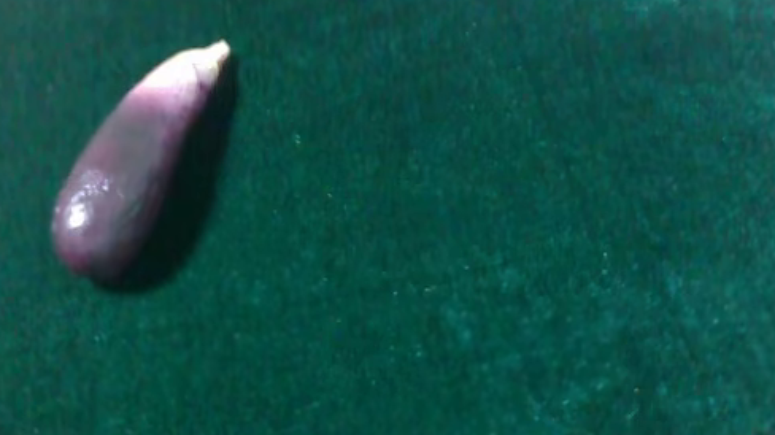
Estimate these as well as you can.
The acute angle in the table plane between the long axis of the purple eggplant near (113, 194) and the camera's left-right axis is 75°.
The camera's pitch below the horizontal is 50°.
